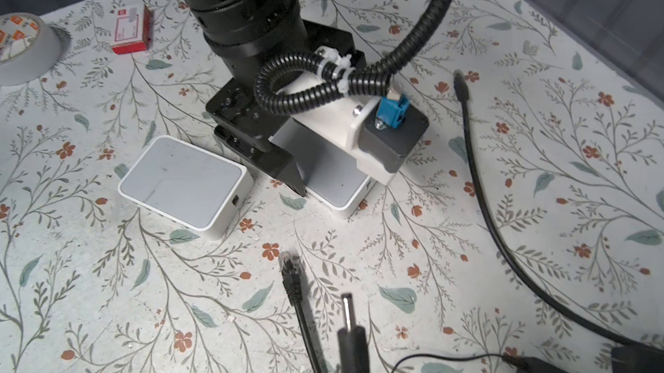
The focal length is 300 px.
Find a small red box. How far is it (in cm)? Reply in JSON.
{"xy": [131, 31], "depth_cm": 37.9}
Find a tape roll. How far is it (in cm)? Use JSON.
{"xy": [12, 49], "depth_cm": 38.4}
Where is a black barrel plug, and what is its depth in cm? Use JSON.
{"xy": [351, 330], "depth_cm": 8.4}
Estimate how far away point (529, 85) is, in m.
0.35
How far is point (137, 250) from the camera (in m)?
0.28
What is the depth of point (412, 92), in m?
0.35
